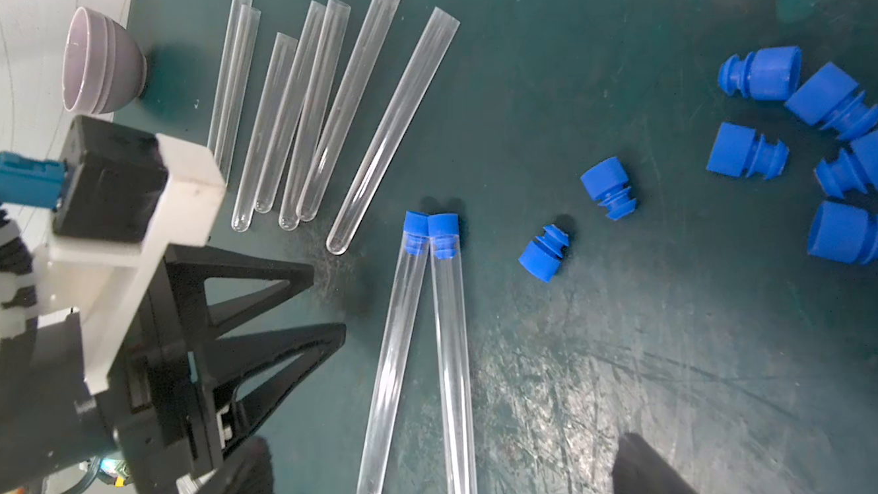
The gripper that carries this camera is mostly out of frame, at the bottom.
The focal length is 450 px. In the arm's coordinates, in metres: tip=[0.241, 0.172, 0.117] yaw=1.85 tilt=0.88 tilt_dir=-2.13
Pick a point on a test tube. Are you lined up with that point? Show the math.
Test tube: at (439, 31)
Going straight down, the gripper lands at: (610, 380)
Error right in the picture ≈ -0.082 m
Error up in the picture ≈ 0.166 m
Picture right, in the arm's axes = (cos(yaw), sin(yaw)) = (cos(1.85), sin(1.85)) = (-0.276, 0.961)
Picture up, in the arm's axes = (-sin(yaw), cos(yaw)) = (-0.961, -0.276)
Move = error right × picture right + error up × picture up = -0.082 × (-0.276, 0.961) + 0.166 × (-0.961, -0.276) = (-0.137, -0.125) m
Goal = tip + move = (0.241, 0.172) + (-0.137, -0.125) = (0.104, 0.047) m
Distance to move = √((-0.137)² + (-0.125)²) = 0.185 m
Lined up (within 0.02 m)? 0.185 ≥ 0.02, so no
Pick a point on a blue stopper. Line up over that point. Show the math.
Blue stopper: at (607, 182)
Going straight down, the gripper lands at: (610, 380)
Error right in the picture ≈ 0.007 m
Error up in the picture ≈ 0.073 m
Picture right, in the arm's axes = (cos(yaw), sin(yaw)) = (cos(1.85), sin(1.85)) = (-0.276, 0.961)
Picture up, in the arm's axes = (-sin(yaw), cos(yaw)) = (-0.961, -0.276)
Move = error right × picture right + error up × picture up = 0.007 × (-0.276, 0.961) + 0.073 × (-0.961, -0.276) = (-0.072, -0.013) m
Goal = tip + move = (0.241, 0.172) + (-0.072, -0.013) = (0.169, 0.159) m
Distance to move = √((-0.072)² + (-0.013)²) = 0.073 m
Already lined up (within 0.02 m)? 0.073 ≥ 0.02, so no
